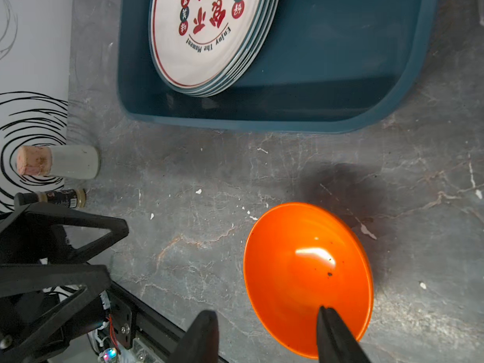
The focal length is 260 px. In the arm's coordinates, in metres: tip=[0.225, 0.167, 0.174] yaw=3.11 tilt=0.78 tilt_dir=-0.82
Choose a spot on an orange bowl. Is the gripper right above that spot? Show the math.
Orange bowl: pixel (306, 267)
Spot straight below the gripper: (359, 249)
Offset right in the picture ≈ -0.056 m
Offset up in the picture ≈ -0.028 m
Picture right, in the arm's axes = (cos(yaw), sin(yaw)) = (cos(3.11), sin(3.11)) = (-1.000, 0.032)
Picture up, in the arm's axes = (-sin(yaw), cos(yaw)) = (-0.032, -1.000)
Move = offset right × picture right + offset up × picture up = -0.056 × (-1.000, 0.032) + (-0.028) × (-0.032, -1.000) = (0.057, 0.026) m
New position = tip + move = (0.225, 0.167) + (0.057, 0.026) = (0.282, 0.193) m
Length of the move = √(0.057² + 0.026²) = 0.063 m
Lined up (within 0.02 m)? 0.063 ≥ 0.02, so no
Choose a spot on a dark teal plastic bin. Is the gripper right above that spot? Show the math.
Dark teal plastic bin: pixel (335, 68)
Spot straight below the gripper: (359, 249)
Offset right in the picture ≈ -0.027 m
Offset up in the picture ≈ 0.148 m
Picture right, in the arm's axes = (cos(yaw), sin(yaw)) = (cos(3.11), sin(3.11)) = (-1.000, 0.032)
Picture up, in the arm's axes = (-sin(yaw), cos(yaw)) = (-0.032, -1.000)
Move = offset right × picture right + offset up × picture up = -0.027 × (-1.000, 0.032) + 0.148 × (-0.032, -1.000) = (0.022, -0.149) m
New position = tip + move = (0.225, 0.167) + (0.022, -0.149) = (0.247, 0.018) m
Length of the move = √(0.022² + (-0.149)²) = 0.151 m
Lined up (within 0.02 m)? 0.151 ≥ 0.02, so no
